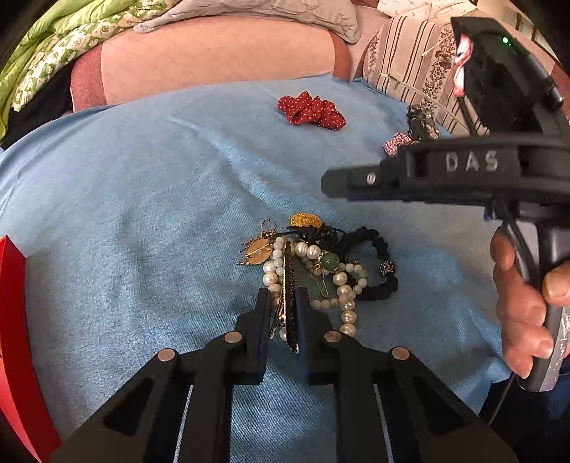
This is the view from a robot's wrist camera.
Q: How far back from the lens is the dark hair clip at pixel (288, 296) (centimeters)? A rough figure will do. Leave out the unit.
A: 12
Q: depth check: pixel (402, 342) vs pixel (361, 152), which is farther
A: pixel (361, 152)
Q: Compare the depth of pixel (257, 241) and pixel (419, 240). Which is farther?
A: pixel (419, 240)
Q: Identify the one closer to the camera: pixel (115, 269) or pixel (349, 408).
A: pixel (349, 408)
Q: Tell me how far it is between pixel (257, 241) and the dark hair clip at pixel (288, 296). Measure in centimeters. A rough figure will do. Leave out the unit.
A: 5
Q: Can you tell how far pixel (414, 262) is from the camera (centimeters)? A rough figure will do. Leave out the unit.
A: 17
